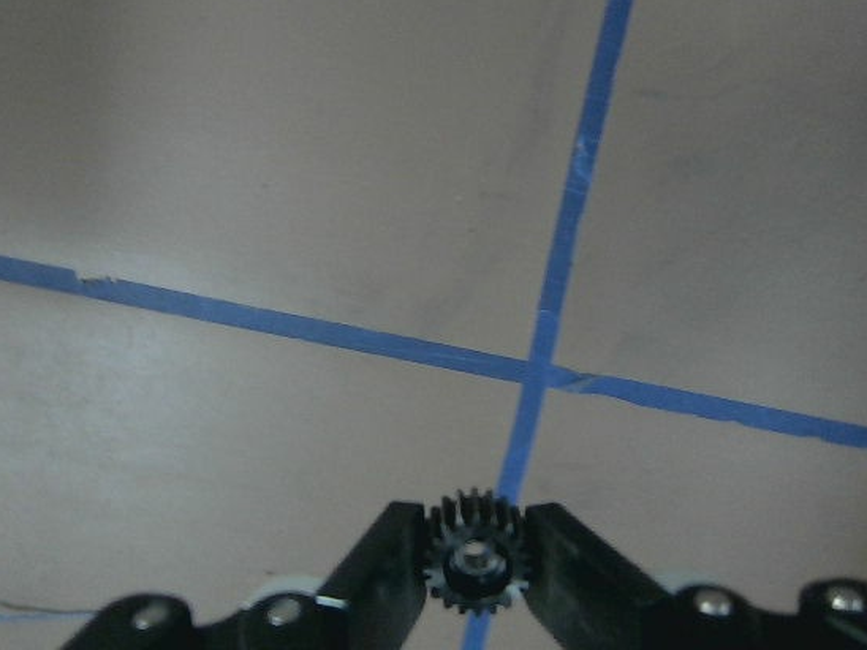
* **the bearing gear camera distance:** 13 centimeters
